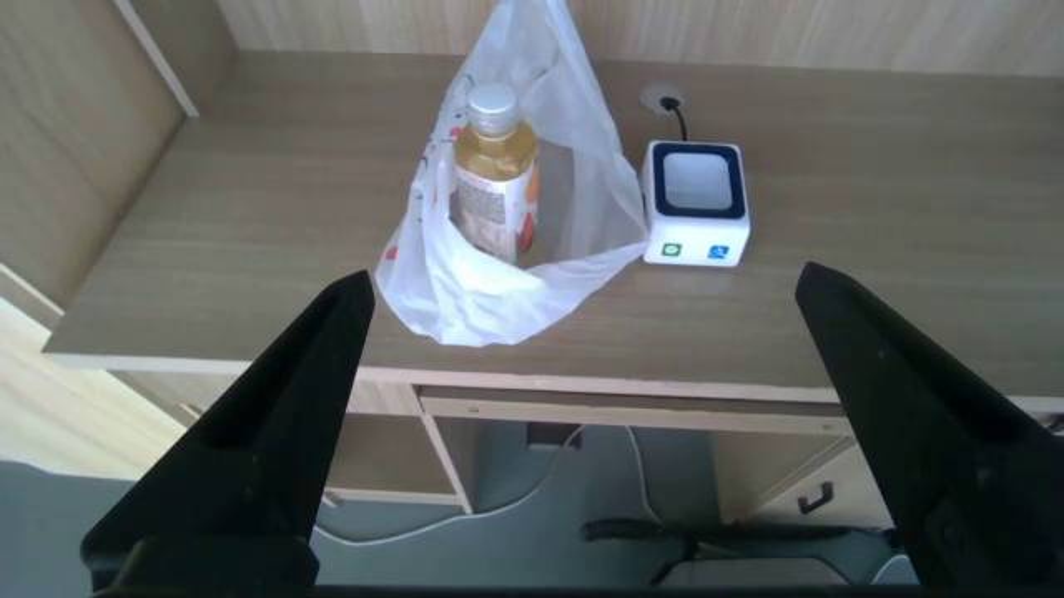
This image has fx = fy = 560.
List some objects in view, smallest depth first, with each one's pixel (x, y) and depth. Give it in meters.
- juice bottle: [496, 153], 0.410 m
- white plastic bag: [592, 225], 0.532 m

